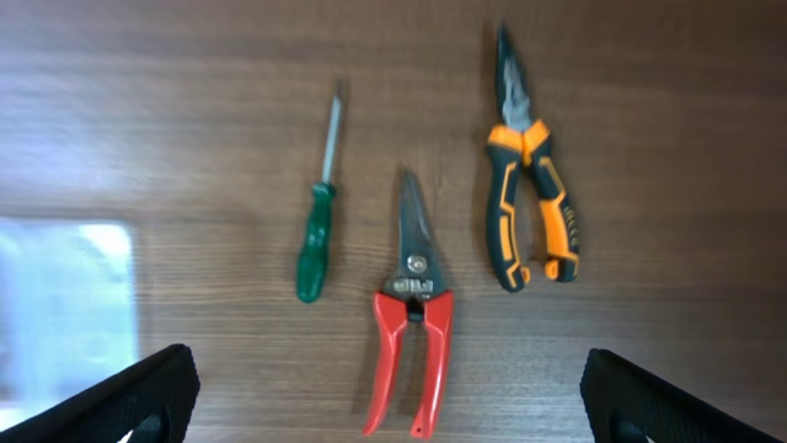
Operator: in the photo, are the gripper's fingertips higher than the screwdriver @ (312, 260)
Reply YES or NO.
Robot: NO.
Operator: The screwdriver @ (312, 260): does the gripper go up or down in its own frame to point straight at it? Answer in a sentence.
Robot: In the end effector's frame, the vertical direction toward the screwdriver @ (312, 260) is down.
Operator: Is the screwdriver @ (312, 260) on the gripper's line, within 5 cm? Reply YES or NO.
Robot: NO.
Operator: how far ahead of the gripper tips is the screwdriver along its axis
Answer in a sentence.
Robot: In the gripper's forward direction, the gap from the tips to the screwdriver measures 13.7 cm.
